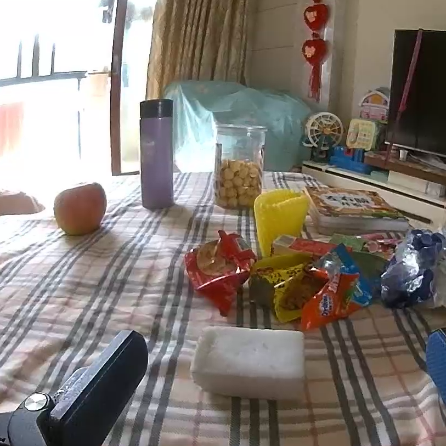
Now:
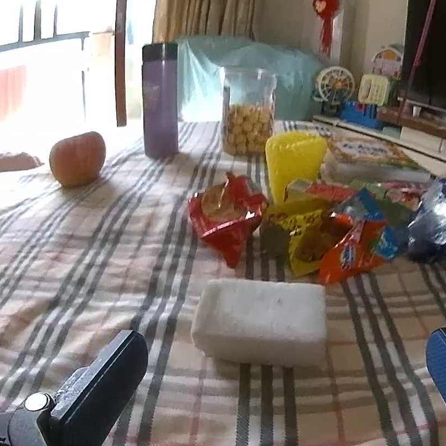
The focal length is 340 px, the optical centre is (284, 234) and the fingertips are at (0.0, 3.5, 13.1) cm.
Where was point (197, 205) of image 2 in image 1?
[193, 260]
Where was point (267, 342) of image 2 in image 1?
[255, 379]
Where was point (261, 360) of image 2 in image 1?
[250, 394]
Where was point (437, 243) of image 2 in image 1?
[407, 290]
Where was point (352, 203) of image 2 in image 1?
[330, 258]
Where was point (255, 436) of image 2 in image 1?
out of view
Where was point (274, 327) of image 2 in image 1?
[260, 367]
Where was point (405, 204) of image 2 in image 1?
[381, 254]
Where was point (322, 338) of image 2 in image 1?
[301, 376]
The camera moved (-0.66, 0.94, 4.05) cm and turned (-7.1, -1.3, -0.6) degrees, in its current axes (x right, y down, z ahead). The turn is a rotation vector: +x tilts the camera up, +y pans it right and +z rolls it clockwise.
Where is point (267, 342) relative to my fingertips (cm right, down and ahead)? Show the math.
Match in image 1: (255, 379)
Lens distortion: too large to triangulate
Depth ≈ 18.5 cm
Right of the camera ≈ -0.9 cm
Down from the camera ≈ 6.1 cm
From the fingertips = (right, down, depth) − fingertips = (-0.9, 6.1, 18.5) − (0.0, 3.5, 13.1) = (-0.9, 2.6, 5.4) cm
Between the fingers? no
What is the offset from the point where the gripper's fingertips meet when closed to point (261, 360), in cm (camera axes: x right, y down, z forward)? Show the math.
Match in image 1: (250, 394)
Lens distortion: too large to triangulate
Depth ≈ 19.3 cm
Right of the camera ≈ -1.3 cm
Down from the camera ≈ 7.5 cm
From the fingertips = (right, down, depth) − fingertips = (-1.3, 7.5, 19.3) − (0.0, 3.5, 13.1) = (-1.3, 4.0, 6.2) cm
Between the fingers? no
